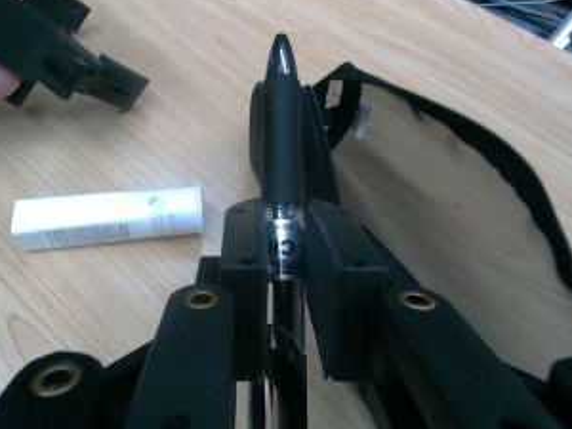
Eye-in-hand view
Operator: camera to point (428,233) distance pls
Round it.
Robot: 25 cm
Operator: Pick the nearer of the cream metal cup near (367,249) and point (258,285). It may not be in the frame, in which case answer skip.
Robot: skip
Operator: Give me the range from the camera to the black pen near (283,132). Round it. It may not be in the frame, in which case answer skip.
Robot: 13 cm
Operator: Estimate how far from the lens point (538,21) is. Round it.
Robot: 178 cm
